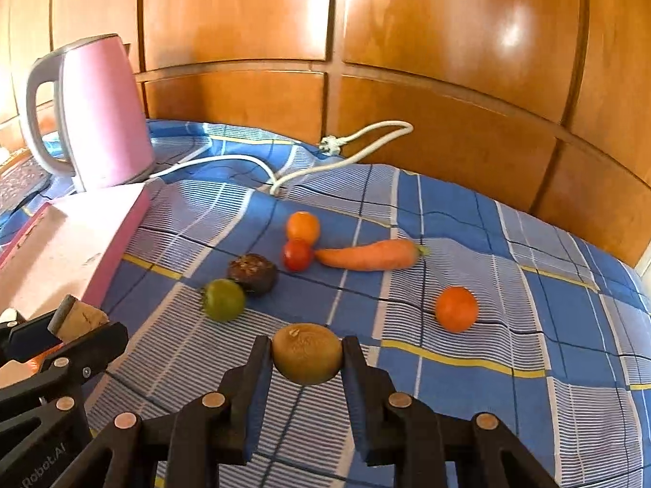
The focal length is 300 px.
The vertical direction in the picture that takes the brownish-green round fruit at (307, 353) to the carrot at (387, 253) is up.
the brownish-green round fruit at (307, 353) is the destination; in depth from the camera, the red tomato at (297, 253) goes closer
the on-screen vertical direction for getting the red tomato at (297, 253) to the brownish-green round fruit at (307, 353) is down
the depth move for the carrot to reach the brownish-green round fruit at (307, 353), relative to the camera, is closer
